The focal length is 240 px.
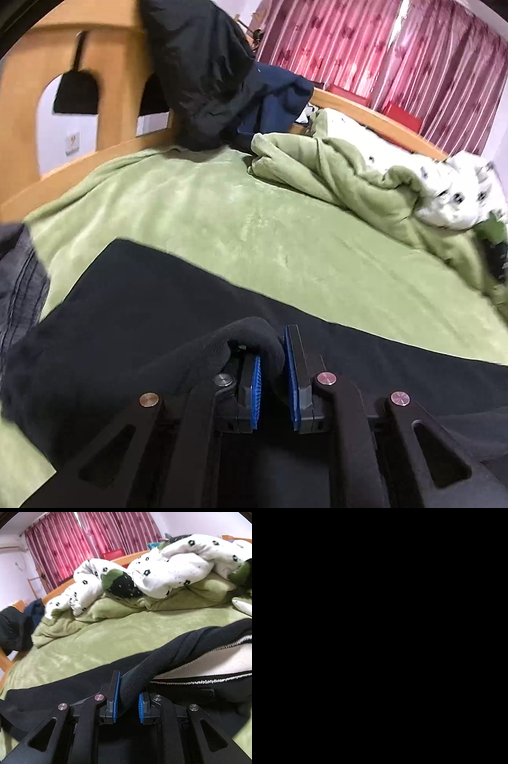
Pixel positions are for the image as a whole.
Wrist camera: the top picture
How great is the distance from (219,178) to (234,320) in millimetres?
355

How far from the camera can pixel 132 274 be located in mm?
229

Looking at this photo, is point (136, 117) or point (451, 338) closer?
point (451, 338)

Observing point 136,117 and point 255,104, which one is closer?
point 136,117

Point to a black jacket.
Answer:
[202, 67]

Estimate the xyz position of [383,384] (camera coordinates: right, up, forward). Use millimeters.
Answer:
(138, -139, 204)

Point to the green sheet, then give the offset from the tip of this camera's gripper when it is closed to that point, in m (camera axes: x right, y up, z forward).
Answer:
(237, 219), offset (-0.036, 0.100, 0.262)

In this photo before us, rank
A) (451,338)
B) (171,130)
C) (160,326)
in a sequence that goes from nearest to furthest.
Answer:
(160,326)
(451,338)
(171,130)

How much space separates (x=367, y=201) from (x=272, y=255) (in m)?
0.292

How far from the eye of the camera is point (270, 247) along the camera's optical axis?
35.3 centimetres

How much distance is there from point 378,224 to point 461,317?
0.928 ft

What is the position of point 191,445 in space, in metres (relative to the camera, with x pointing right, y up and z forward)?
(-0.016, -0.046, 0.044)

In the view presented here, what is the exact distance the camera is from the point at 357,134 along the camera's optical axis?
0.563 meters

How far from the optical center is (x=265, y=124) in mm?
623

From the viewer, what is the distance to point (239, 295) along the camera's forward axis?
0.797ft

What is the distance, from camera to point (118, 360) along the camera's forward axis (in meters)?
0.164

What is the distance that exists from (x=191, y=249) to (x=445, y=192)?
55.8cm

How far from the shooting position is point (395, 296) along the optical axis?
0.334 meters

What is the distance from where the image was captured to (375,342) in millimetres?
244
